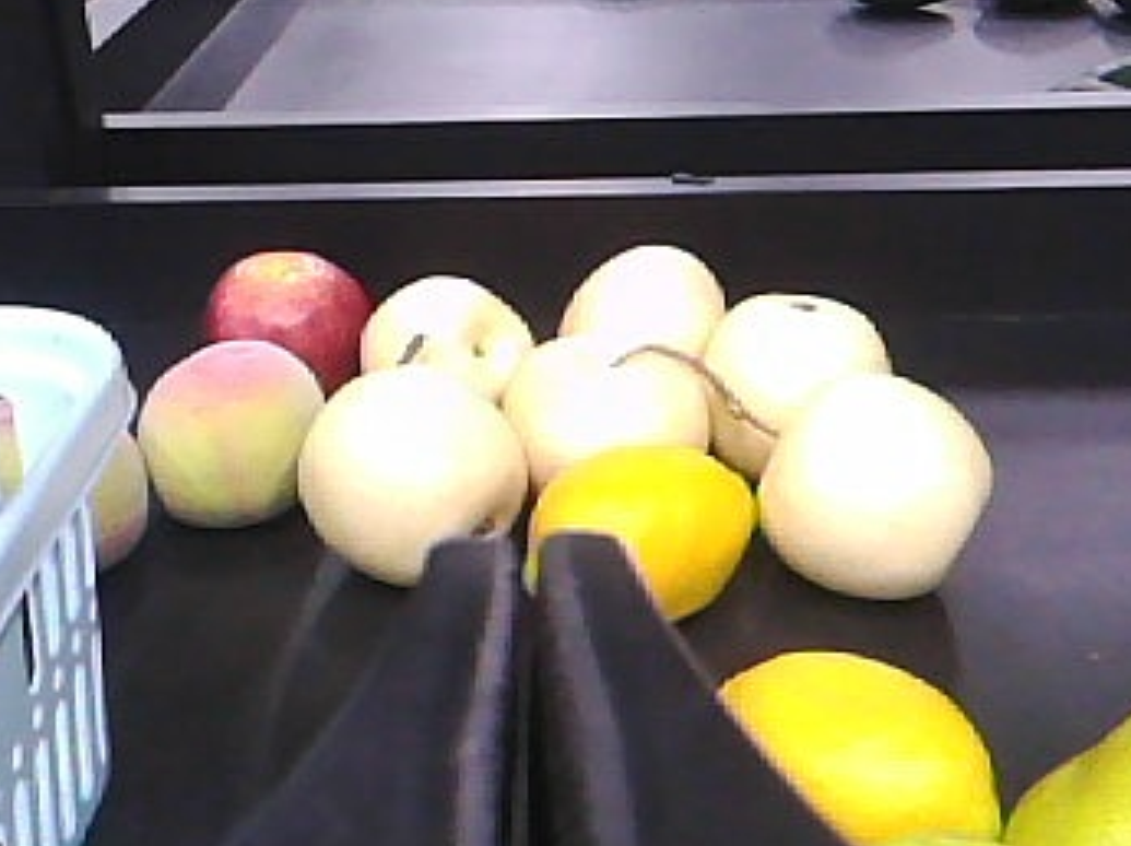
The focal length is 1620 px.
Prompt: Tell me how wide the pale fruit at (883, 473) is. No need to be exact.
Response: 7 cm

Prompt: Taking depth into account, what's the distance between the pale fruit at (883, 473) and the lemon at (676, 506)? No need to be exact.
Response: 7 cm

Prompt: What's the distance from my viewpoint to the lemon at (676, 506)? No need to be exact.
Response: 57 cm

